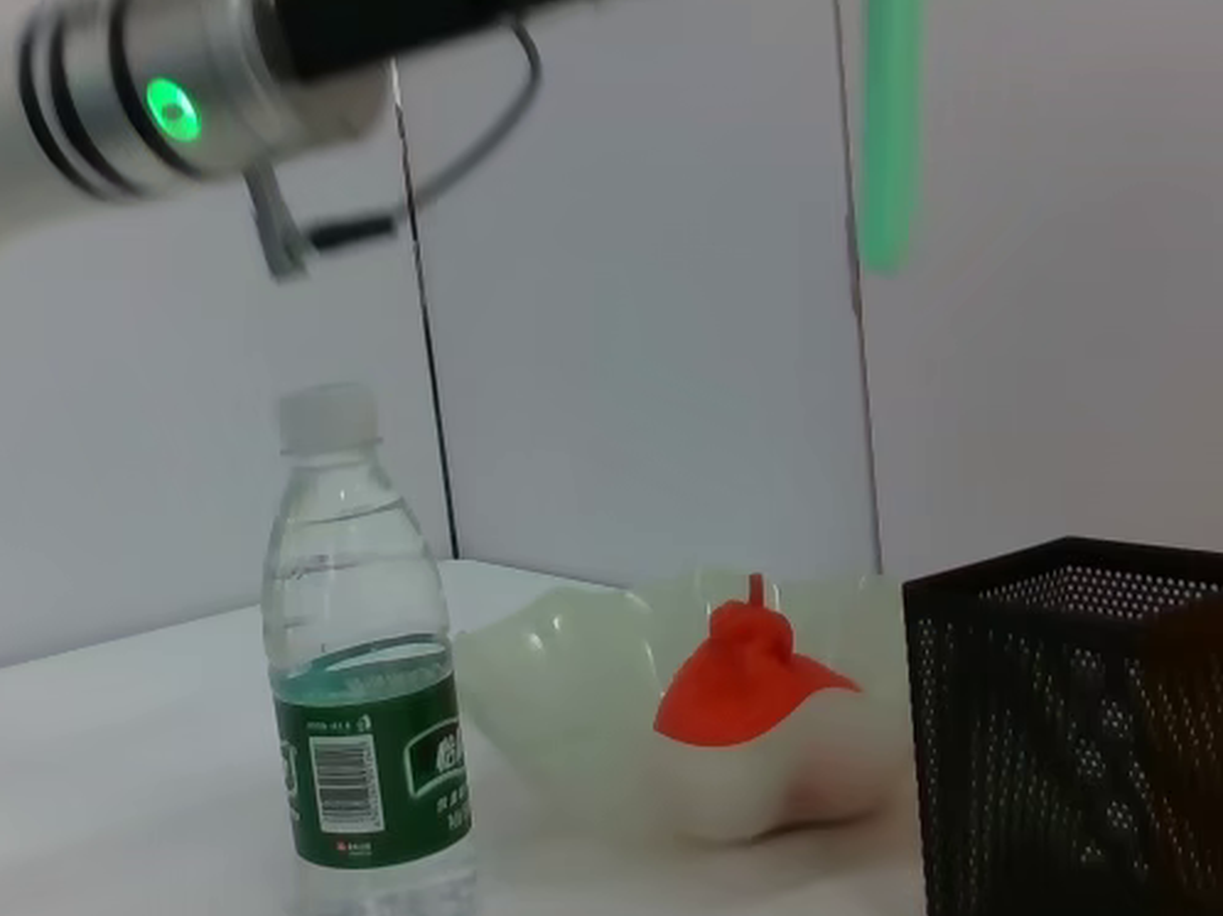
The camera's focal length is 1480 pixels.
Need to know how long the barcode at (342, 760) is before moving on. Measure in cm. 3.1 centimetres.
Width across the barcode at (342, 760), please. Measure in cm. 2.0 centimetres.
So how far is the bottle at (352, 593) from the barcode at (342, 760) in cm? 5.2 centimetres.
